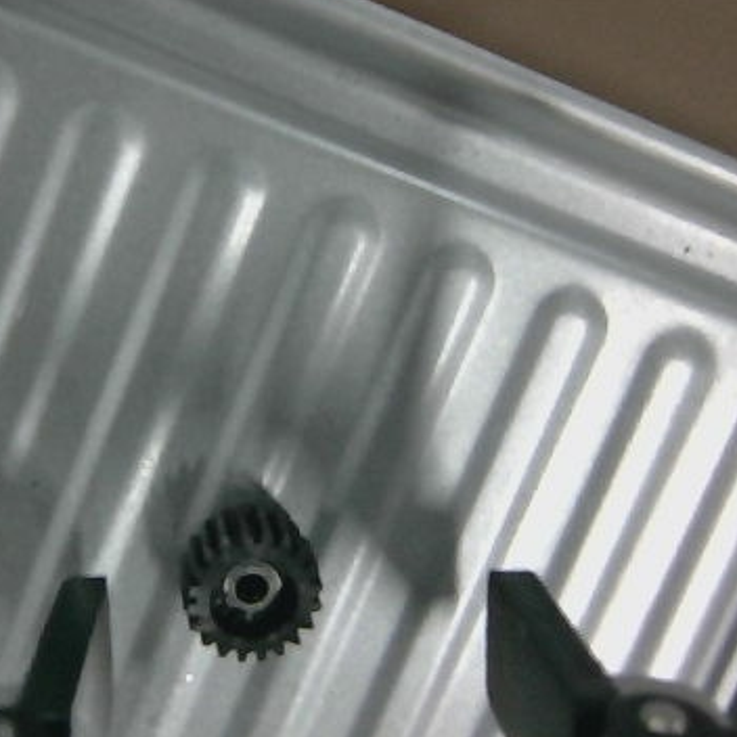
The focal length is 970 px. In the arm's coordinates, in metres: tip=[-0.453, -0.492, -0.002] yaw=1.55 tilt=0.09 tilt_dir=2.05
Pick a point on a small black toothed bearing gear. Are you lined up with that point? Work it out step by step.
Small black toothed bearing gear: pixel (250, 566)
Where the gripper would land: (295, 622)
Offset right in the image ~ -0.008 m
Offset up in the image ~ 0.012 m
Image right, in the arm's axes = (cos(yaw), sin(yaw)) = (cos(1.55), sin(1.55)) = (0.021, 1.000)
Image up, in the arm's axes = (-sin(yaw), cos(yaw)) = (-1.000, 0.021)
Move = offset right * image right + offset up * image up = -0.008 * (0.021, 1.000) + 0.012 * (-1.000, 0.021) = (-0.012, -0.008) m
Target = tip + move = (-0.453, -0.492) + (-0.012, -0.008) = (-0.465, -0.500) m
Distance to move = sqrt((-0.012)**2 + (-0.008)**2) = 0.014 m
Lined up (within 0.02 m)? 0.014 < 0.02, so yes
